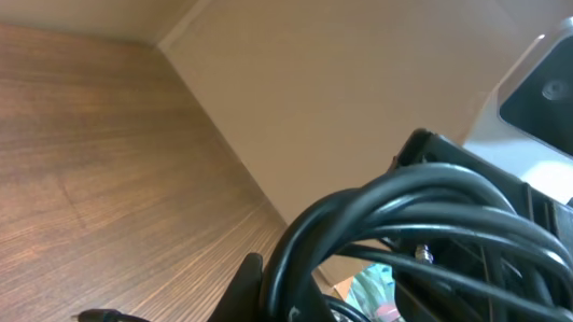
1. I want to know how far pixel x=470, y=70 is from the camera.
Maybe 0.726 m.
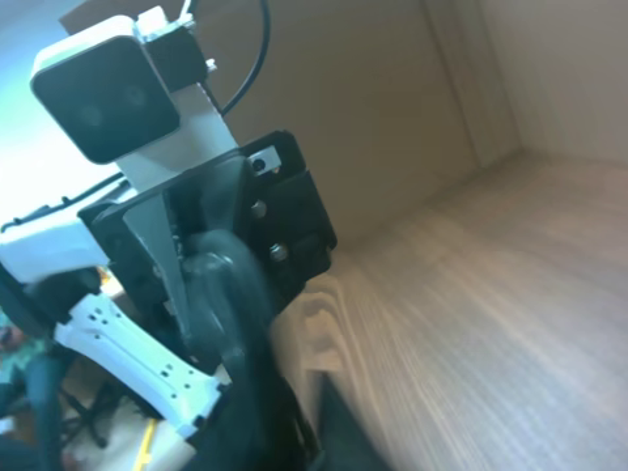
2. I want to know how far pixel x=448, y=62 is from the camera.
Maybe 0.962 m.
